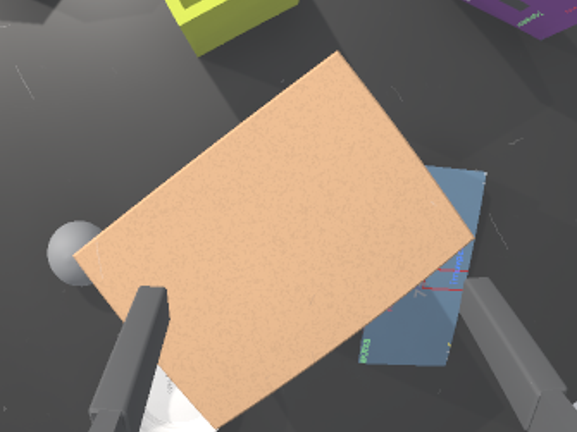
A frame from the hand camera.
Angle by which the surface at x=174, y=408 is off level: 0 deg
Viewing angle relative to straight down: 6 deg
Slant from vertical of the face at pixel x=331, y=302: 90 deg
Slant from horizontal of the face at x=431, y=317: 10 deg
